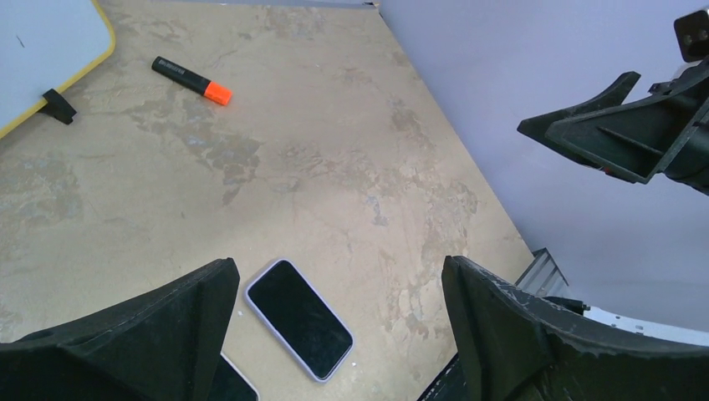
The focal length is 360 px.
What's the distance from my viewpoint to the surface at (235,126)? 521 mm.
Identify whichever of the surface at (394,228) and the surface at (300,244) lies farther from the camera. The surface at (394,228).
Say which is more distant from the camera: the surface at (566,250) or the surface at (595,26). The surface at (566,250).
Depth reading at the surface at (201,175)? 464 mm.
Estimate the camera's range to the surface at (375,67). 773 mm.
